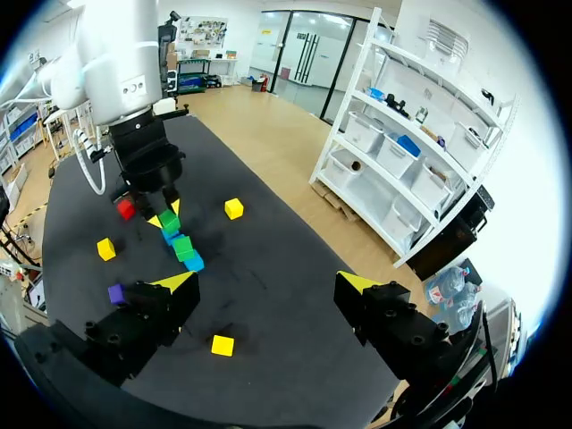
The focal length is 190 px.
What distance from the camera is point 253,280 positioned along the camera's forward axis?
1.093ft

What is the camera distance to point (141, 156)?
0.588ft

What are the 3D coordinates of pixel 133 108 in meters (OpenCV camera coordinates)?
(-0.148, -0.105, 0.137)

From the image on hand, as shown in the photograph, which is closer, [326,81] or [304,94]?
[326,81]

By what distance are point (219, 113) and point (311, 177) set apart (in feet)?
5.50

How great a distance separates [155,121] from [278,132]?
2.29 metres

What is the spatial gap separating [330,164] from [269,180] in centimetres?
54.3

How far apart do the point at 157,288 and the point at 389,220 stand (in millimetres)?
1526

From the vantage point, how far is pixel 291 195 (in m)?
1.57

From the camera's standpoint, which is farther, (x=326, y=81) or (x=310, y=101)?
(x=310, y=101)

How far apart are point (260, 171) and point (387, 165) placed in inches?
42.39

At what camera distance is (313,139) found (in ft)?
7.82

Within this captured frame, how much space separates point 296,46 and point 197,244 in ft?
12.46

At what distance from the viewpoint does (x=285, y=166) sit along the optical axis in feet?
5.98

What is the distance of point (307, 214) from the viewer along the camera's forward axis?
4.784 ft

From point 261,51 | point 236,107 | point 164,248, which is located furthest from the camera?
point 261,51

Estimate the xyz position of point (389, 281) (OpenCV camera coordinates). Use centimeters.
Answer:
(88.6, 56.9, 117.7)

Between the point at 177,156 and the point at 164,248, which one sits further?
the point at 164,248

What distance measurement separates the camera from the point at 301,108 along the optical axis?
3232mm

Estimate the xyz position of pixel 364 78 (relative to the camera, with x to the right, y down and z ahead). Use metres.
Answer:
(0.869, -1.253, 1.347)

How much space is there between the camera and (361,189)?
1578 millimetres

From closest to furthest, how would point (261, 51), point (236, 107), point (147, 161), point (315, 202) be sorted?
point (147, 161), point (315, 202), point (236, 107), point (261, 51)

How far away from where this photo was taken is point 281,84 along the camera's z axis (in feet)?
10.68
